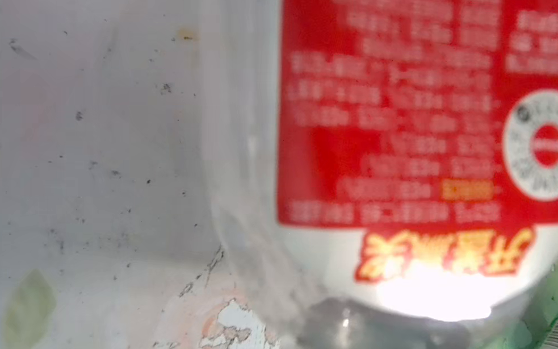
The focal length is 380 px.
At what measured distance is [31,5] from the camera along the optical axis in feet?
0.674

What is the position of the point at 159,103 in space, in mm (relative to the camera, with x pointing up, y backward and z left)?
(31, -203, 54)

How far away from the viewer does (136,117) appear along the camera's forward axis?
20.1 cm

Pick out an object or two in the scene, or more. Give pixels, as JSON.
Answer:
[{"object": "wide clear bottle", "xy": [428, 80]}]

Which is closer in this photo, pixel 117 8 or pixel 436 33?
pixel 436 33

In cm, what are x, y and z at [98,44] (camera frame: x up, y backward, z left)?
(5.6, -20.5, 8.0)

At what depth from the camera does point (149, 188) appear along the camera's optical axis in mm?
196

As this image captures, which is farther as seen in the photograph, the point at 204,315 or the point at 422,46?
the point at 204,315

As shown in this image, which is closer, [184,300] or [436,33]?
[436,33]

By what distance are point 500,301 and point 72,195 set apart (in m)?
0.183

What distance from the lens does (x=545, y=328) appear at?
7.88 inches

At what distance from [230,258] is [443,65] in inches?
6.03

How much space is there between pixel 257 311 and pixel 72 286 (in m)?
0.078

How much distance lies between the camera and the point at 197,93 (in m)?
0.205

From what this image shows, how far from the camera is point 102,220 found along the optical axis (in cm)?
19.3

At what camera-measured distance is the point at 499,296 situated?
60 millimetres

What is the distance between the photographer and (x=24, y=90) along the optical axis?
19.9cm

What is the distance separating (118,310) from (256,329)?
6.0 centimetres
